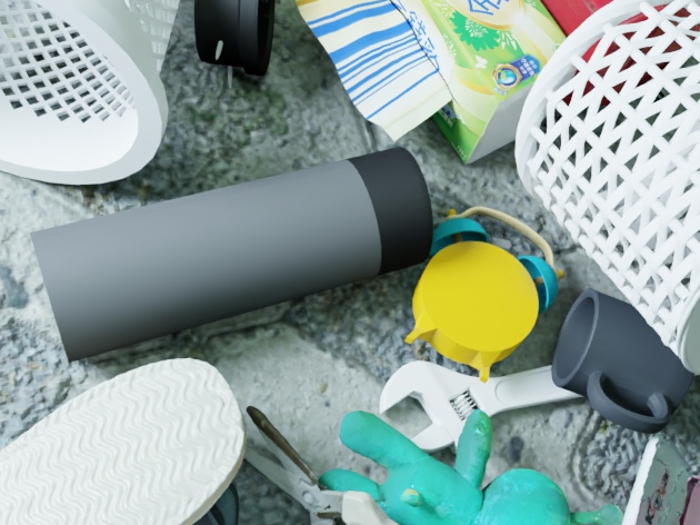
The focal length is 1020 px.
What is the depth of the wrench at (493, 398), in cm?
73.5
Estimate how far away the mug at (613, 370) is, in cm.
69.2
